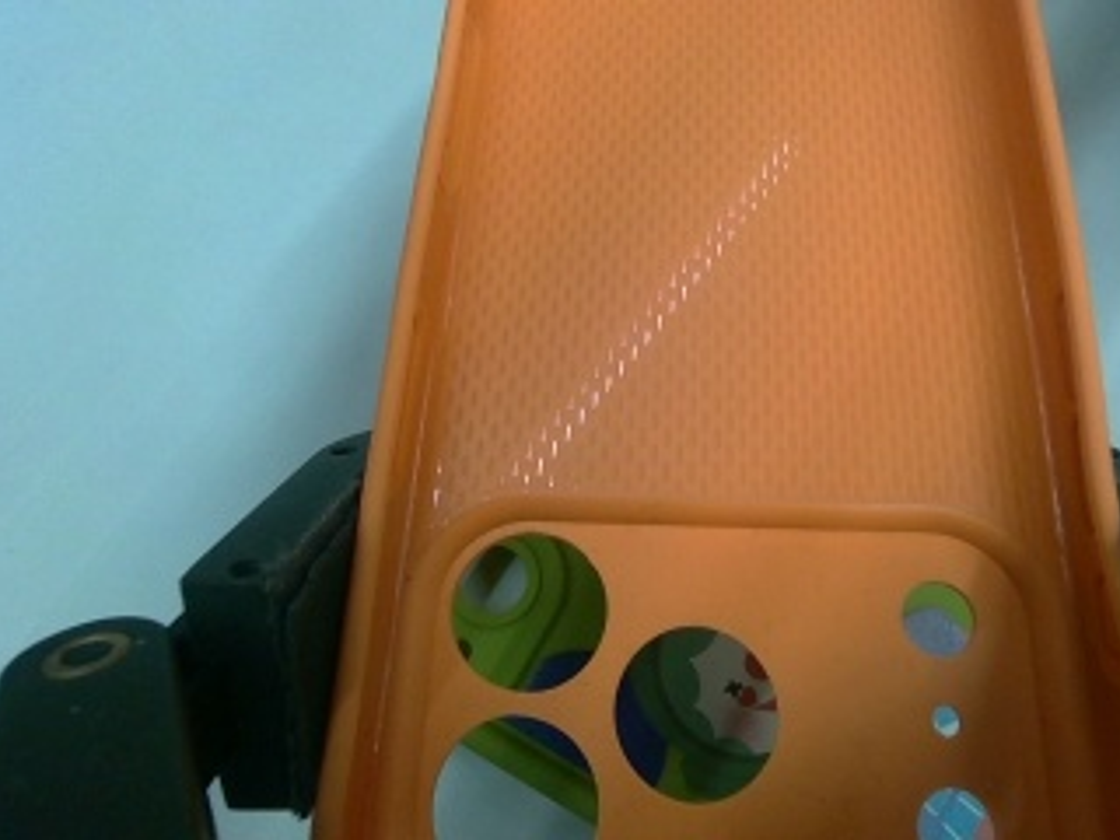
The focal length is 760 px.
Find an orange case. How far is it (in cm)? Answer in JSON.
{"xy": [743, 358], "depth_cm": 8.8}
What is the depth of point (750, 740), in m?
0.136
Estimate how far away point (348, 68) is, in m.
0.187
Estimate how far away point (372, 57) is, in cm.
18.8
